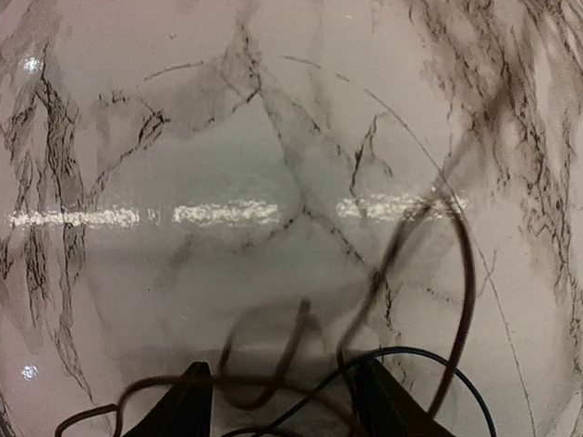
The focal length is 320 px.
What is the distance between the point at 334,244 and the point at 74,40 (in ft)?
0.440

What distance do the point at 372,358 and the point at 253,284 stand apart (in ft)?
0.151

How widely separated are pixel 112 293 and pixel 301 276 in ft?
0.222

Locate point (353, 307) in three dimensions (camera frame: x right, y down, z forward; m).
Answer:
(0.019, 0.028, 0.096)

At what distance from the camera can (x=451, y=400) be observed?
95 millimetres

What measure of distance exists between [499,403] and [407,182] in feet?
0.318

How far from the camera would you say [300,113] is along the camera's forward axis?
9.5cm

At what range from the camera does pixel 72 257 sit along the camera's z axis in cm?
10.0

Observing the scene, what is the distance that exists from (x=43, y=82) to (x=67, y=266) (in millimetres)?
80

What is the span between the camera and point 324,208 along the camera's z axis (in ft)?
0.313

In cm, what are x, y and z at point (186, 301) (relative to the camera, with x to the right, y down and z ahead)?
(-3.4, 2.7, 9.8)

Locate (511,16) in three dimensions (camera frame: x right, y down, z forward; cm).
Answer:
(9.0, -8.1, 9.0)

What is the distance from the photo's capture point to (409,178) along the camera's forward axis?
0.094 metres

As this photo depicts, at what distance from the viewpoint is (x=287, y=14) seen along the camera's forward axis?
94mm

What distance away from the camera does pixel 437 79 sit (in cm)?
9.2

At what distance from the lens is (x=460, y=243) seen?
9.3 centimetres

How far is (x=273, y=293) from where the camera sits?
9.7cm

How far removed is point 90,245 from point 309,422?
10.2cm
